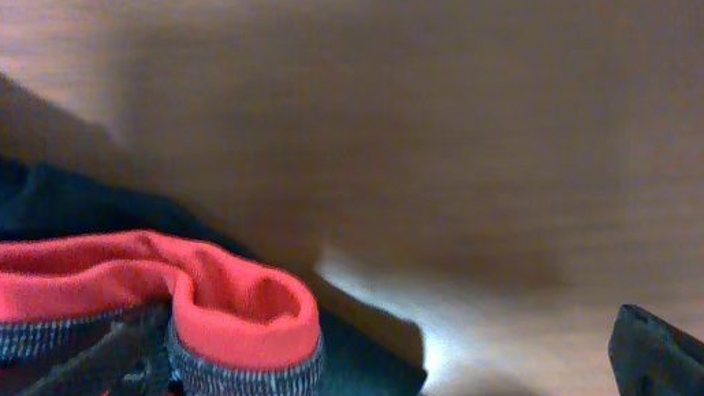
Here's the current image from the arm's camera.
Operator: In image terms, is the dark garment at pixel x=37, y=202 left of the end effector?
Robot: Yes
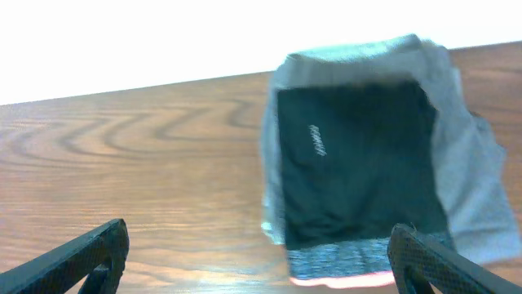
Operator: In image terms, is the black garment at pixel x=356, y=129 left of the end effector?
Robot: No
